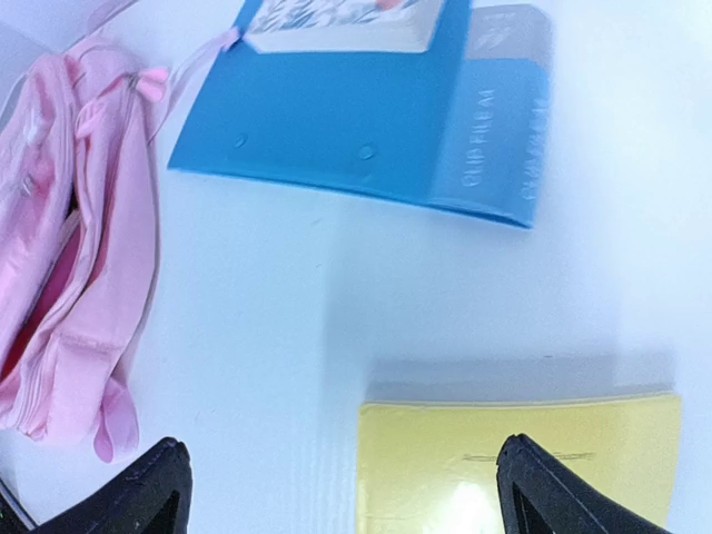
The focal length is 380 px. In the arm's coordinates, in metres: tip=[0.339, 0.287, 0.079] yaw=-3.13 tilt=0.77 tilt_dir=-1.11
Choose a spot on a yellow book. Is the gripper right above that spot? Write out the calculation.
Yellow book: pixel (426, 456)
Where the gripper would land: (416, 415)
Gap right in the image ≈ 0.005 m
Gap up in the image ≈ -0.018 m
Image right, in the arm's axes = (cos(yaw), sin(yaw)) = (cos(-3.13), sin(-3.13)) = (-1.000, -0.012)
Image up, in the arm's axes = (-sin(yaw), cos(yaw)) = (0.012, -1.000)
Move = gap right × image right + gap up × image up = 0.005 × (-1.000, -0.012) + (-0.018) × (0.012, -1.000) = (-0.005, 0.018) m
Goal = tip + move = (0.339, 0.287) + (-0.005, 0.018) = (0.334, 0.305) m
Length of the move = √((-0.005)² + 0.018²) = 0.019 m
Lined up (within 0.02 m)? 0.019 < 0.02, so yes
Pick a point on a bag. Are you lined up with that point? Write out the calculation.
Bag: pixel (80, 247)
Where the gripper would land: (416, 415)
Gap right in the image ≈ -0.227 m
Gap up in the image ≈ 0.096 m
Image right, in the arm's axes = (cos(yaw), sin(yaw)) = (cos(-3.13), sin(-3.13)) = (-1.000, -0.012)
Image up, in the arm's axes = (-sin(yaw), cos(yaw)) = (0.012, -1.000)
Move = gap right × image right + gap up × image up = -0.227 × (-1.000, -0.012) + 0.096 × (0.012, -1.000) = (0.228, -0.093) m
Goal = tip + move = (0.339, 0.287) + (0.228, -0.093) = (0.567, 0.194) m
Length of the move = √(0.228² + (-0.093)²) = 0.246 m
Lined up (within 0.02 m)? 0.246 ≥ 0.02, so no
